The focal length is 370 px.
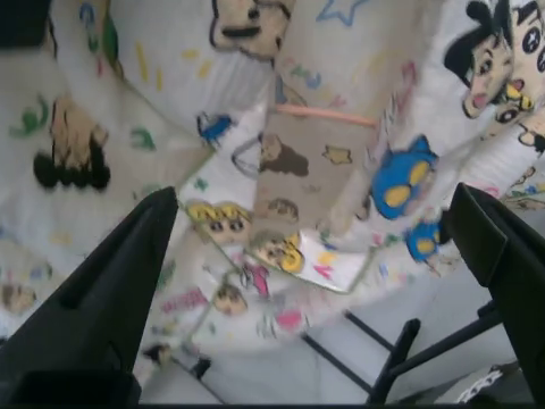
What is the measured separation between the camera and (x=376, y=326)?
1113mm

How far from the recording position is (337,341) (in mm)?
1063

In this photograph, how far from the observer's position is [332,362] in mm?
1022

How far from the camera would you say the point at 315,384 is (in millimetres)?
981

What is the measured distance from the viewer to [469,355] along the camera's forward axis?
1066 mm

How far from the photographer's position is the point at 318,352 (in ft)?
3.39

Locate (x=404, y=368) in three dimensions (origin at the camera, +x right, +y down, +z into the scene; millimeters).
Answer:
(342, 425, 930)

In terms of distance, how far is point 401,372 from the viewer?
0.95 metres

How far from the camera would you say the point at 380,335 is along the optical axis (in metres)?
1.09

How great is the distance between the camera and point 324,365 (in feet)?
3.33
